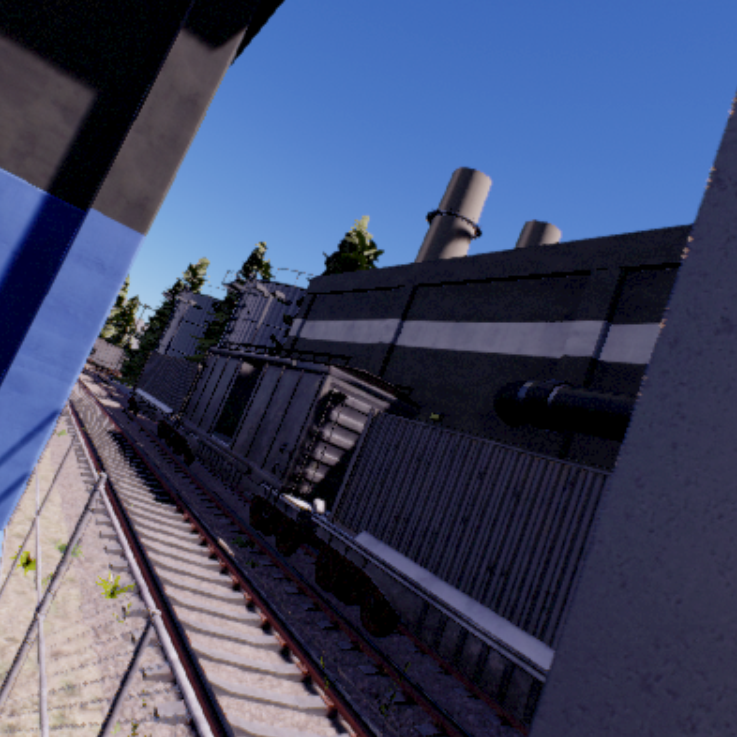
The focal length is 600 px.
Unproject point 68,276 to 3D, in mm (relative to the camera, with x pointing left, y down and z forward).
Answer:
(4680, -1441, 8793)

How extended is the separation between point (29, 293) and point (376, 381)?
9128 millimetres

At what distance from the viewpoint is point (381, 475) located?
1257 cm

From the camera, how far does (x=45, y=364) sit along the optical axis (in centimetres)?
874

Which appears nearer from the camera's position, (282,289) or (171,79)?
(171,79)

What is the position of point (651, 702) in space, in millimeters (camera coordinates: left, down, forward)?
(-213, 254, 506)

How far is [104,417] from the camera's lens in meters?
27.8

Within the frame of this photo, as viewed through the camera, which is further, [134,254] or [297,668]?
[134,254]

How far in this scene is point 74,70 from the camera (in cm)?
899

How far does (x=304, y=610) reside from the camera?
11810 mm

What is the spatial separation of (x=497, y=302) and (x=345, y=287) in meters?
10.3

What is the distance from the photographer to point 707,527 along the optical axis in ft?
1.72

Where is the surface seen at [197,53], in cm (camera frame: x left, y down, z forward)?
(289, -532, 952)

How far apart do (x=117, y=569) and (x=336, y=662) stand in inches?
150

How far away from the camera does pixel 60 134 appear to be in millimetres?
8979

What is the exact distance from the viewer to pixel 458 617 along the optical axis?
9319 mm

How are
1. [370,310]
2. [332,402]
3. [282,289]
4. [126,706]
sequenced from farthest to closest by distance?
1. [282,289]
2. [370,310]
3. [332,402]
4. [126,706]

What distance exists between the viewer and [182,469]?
73.9 feet

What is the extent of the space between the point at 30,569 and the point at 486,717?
7.48m

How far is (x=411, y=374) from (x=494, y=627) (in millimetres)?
13245

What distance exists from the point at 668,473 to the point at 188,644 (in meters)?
7.51

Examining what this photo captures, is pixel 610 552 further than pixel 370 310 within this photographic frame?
No

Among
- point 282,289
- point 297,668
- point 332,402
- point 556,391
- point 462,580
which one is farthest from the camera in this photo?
point 282,289
